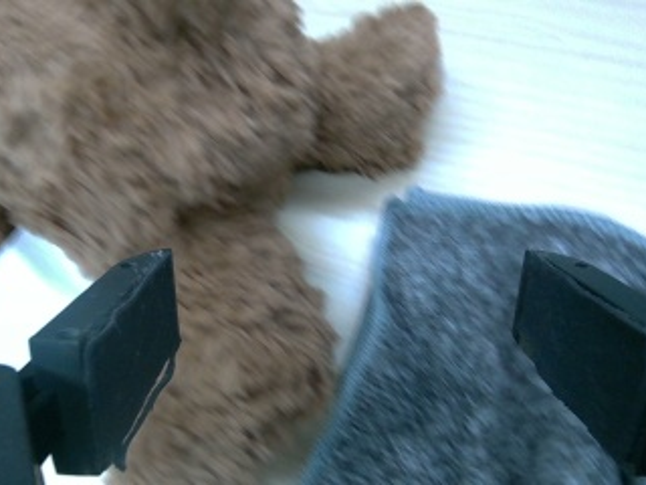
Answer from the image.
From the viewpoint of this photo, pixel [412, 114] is 0.20 meters away.
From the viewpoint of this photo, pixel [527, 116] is 0.25 meters away.
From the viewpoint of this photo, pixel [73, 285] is 0.20 meters away.
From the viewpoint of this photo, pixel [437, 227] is 0.19 meters away.
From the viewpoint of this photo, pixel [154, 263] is 0.09 meters away.
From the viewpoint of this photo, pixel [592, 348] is 0.08 meters away.
